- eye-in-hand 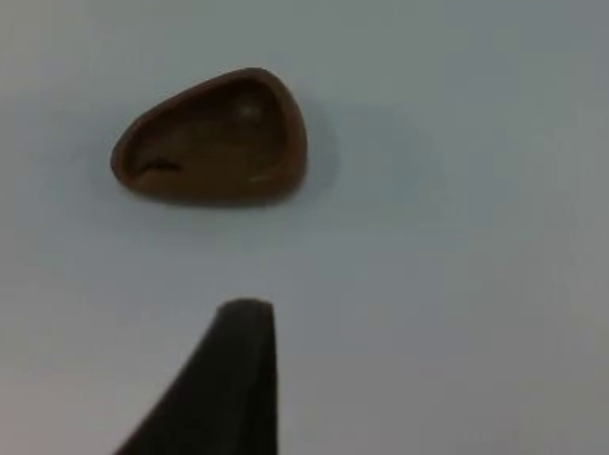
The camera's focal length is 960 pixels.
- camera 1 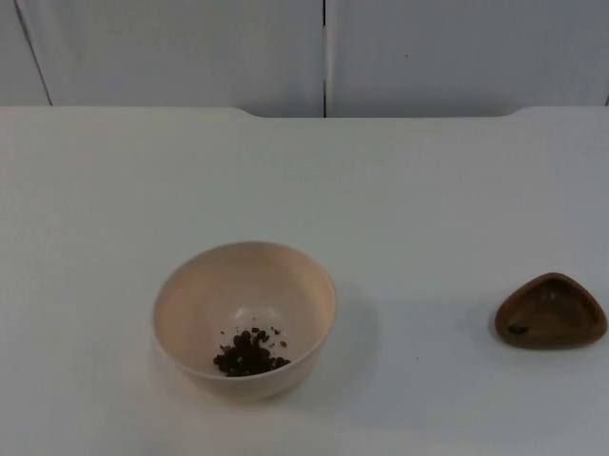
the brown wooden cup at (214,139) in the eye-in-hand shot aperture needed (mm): 65
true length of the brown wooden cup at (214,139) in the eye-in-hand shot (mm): 91
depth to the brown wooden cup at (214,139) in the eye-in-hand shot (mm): 475
